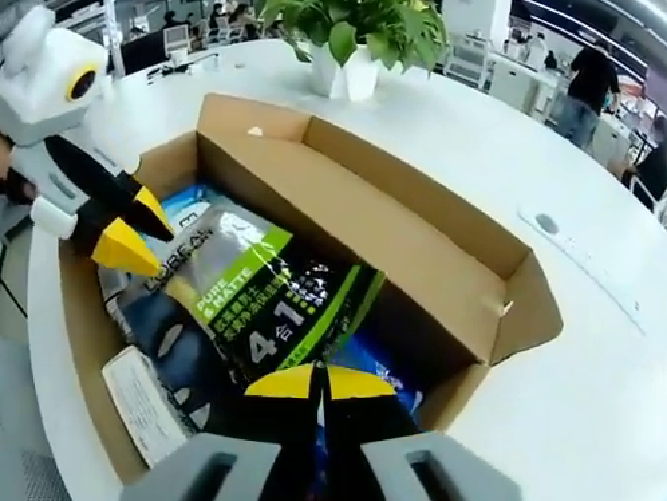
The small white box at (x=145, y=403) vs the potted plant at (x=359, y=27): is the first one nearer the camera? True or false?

true

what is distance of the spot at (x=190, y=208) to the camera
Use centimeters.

Looking through the camera, the spot at (x=190, y=208) is about 23 cm away.

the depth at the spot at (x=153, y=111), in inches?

Measured from the camera, the spot at (x=153, y=111) is 20 in away.

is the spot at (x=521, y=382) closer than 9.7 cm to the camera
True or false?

false

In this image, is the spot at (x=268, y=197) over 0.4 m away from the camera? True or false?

false

